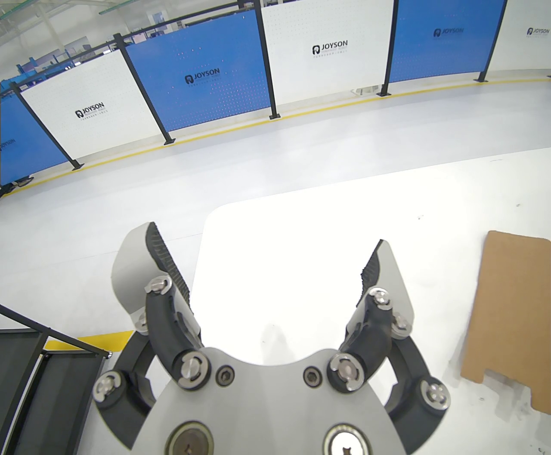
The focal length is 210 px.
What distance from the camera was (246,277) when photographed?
319mm

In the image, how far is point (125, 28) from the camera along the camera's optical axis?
2.115 m

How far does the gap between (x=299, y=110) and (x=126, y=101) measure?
214.2 centimetres

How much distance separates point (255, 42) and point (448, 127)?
7.236ft

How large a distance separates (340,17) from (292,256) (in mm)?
3042

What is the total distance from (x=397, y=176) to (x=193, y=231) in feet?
4.287

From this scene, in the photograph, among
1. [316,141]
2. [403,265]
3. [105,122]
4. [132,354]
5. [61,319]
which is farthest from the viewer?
[105,122]

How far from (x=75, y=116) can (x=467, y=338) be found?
11.940 feet

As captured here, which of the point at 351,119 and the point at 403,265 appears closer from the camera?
the point at 403,265

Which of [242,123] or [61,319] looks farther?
[242,123]

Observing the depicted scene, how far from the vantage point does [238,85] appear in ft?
8.097

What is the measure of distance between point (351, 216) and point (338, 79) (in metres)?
2.974

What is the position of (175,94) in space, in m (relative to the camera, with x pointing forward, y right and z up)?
(2.410, -1.119, 1.673)

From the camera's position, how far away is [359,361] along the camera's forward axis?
66 millimetres

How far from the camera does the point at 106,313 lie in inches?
43.22

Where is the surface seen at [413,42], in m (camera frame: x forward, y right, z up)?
(2.242, 1.739, 2.272)

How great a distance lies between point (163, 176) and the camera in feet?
6.792

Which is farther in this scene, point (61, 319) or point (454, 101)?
point (454, 101)

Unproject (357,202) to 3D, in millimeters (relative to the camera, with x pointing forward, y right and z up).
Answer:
(385, 169, 57)

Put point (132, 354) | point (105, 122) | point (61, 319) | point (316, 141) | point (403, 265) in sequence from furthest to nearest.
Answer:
1. point (105, 122)
2. point (316, 141)
3. point (61, 319)
4. point (403, 265)
5. point (132, 354)

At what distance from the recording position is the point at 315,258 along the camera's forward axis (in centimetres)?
32.1

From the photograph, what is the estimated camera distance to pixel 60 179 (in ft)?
8.339

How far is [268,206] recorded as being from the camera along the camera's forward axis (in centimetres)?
42.1
